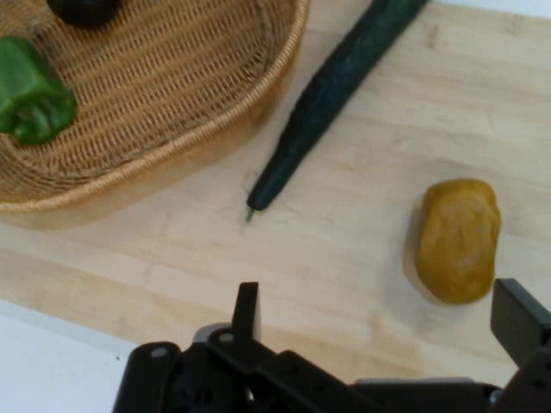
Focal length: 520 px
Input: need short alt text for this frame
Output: Robot gripper over vegetables and a basket
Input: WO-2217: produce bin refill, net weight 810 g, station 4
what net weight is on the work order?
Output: 810 g
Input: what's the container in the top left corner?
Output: a woven wicker basket
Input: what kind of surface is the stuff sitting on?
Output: light wood surface
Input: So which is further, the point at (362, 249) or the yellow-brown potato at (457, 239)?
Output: point at (362, 249)
